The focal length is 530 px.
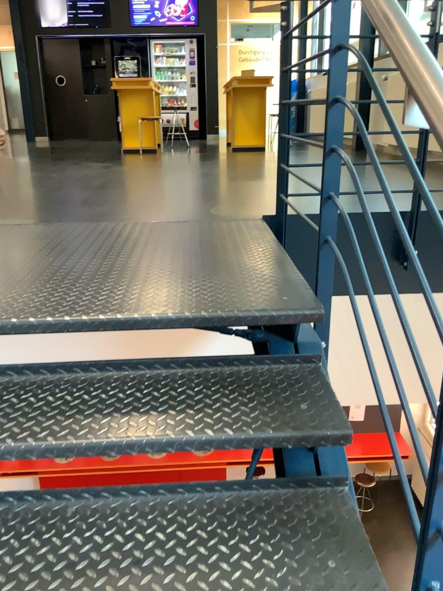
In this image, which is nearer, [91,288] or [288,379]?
[288,379]

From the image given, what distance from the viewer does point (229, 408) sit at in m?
1.27

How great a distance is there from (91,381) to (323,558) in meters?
0.72

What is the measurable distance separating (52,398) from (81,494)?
10.0 inches

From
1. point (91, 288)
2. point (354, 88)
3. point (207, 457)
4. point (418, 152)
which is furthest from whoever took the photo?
point (418, 152)

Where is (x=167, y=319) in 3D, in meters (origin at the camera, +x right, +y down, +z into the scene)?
(-0.14, 0.06, 1.36)

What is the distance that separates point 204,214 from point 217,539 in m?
1.92

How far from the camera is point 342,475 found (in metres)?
1.27

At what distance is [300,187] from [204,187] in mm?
780

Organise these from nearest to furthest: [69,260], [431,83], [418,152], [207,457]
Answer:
[431,83]
[207,457]
[69,260]
[418,152]

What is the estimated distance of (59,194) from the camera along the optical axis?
11.2ft

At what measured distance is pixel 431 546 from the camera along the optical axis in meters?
0.91

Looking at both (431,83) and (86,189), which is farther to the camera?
(86,189)

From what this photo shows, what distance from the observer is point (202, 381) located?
1396mm

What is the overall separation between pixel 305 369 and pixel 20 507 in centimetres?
78

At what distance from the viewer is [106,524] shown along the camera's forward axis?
1141 mm

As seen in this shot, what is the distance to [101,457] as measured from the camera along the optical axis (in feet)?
3.87

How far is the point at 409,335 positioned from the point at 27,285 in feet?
3.86

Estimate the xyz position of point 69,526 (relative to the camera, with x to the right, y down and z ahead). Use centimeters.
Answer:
(-33, 50, 113)

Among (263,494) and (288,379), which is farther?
(288,379)

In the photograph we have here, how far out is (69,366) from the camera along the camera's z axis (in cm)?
146

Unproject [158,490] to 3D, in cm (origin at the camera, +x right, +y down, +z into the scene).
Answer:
(-15, 45, 121)

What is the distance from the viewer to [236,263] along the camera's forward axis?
1.88 m
